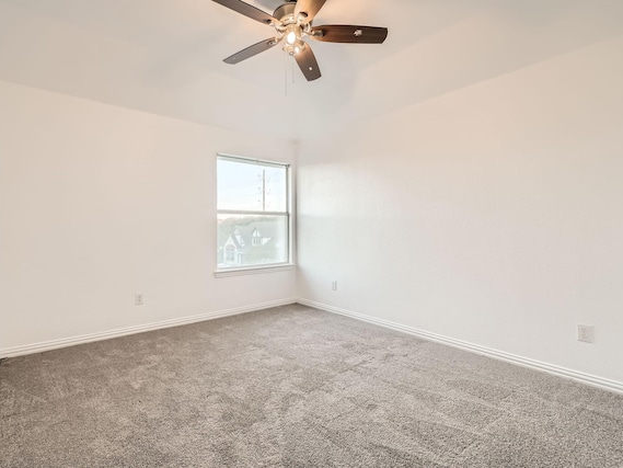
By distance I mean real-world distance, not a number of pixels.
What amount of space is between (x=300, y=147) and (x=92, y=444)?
4.10 m

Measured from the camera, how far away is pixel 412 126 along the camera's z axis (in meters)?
3.73

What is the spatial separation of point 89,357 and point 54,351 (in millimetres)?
438

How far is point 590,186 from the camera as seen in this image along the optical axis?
105 inches

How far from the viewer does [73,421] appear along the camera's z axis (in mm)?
1993

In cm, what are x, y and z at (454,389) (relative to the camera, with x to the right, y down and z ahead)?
(100, 109, 252)

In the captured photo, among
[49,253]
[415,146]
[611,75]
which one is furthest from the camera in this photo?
[415,146]

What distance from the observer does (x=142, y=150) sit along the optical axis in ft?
12.0

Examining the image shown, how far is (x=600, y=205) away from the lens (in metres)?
2.61

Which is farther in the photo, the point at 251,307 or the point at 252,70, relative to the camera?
the point at 251,307

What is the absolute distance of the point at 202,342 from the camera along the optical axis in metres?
3.38

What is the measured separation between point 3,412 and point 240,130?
3488 millimetres

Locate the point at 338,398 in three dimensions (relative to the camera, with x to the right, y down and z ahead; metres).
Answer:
(0.18, 1.08, 2.35)

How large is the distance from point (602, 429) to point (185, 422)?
7.77 feet

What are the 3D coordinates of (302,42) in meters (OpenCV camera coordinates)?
(-0.06, -1.31, 2.41)

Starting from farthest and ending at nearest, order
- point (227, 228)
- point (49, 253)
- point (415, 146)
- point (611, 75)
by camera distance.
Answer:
point (227, 228), point (415, 146), point (49, 253), point (611, 75)

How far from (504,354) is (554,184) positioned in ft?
4.78

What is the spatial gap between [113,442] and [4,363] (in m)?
1.75

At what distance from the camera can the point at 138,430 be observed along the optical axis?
1.92 metres

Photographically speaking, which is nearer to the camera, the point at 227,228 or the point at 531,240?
the point at 531,240

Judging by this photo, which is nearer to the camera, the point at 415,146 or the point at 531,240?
the point at 531,240

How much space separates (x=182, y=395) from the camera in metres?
2.33

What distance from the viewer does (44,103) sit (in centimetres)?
305
